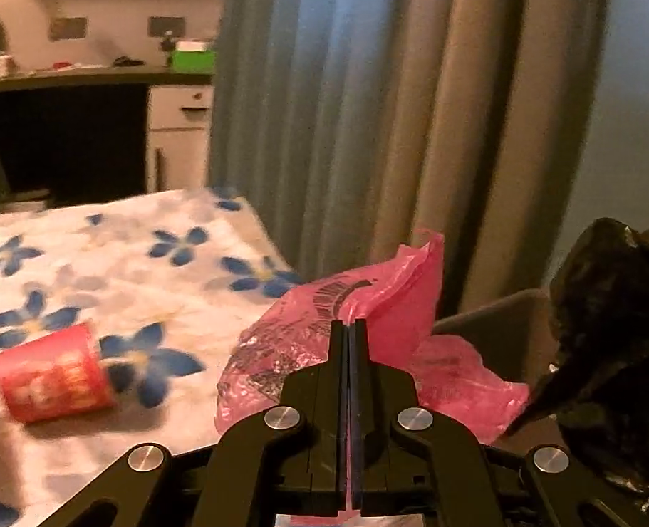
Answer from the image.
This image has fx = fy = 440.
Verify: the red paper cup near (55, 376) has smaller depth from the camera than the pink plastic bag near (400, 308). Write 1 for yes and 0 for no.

0

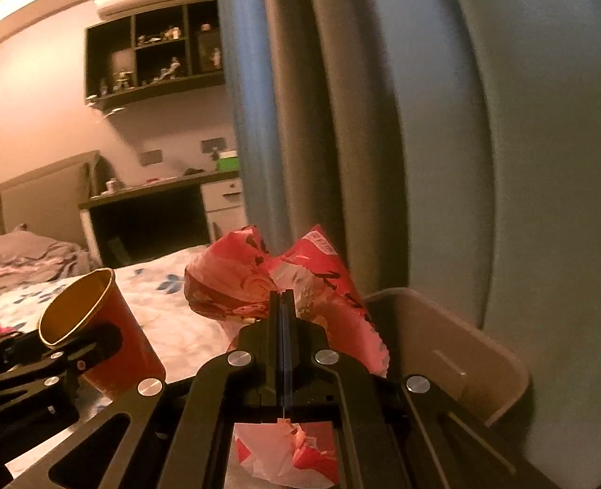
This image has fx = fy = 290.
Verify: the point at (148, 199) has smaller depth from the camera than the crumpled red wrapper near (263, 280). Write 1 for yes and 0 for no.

0

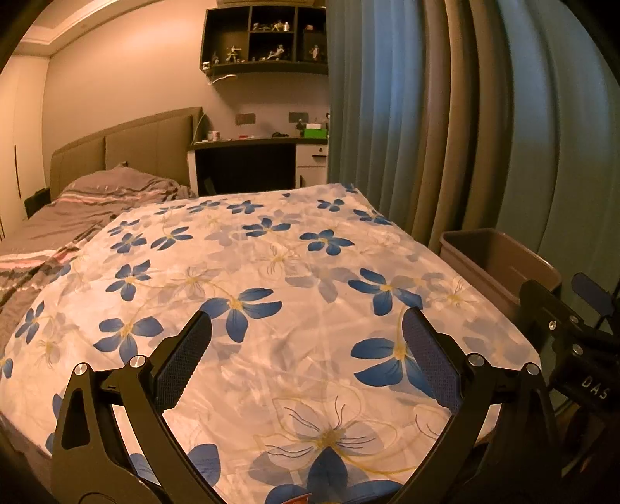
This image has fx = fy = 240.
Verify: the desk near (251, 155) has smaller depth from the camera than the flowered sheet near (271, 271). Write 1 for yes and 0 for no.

0

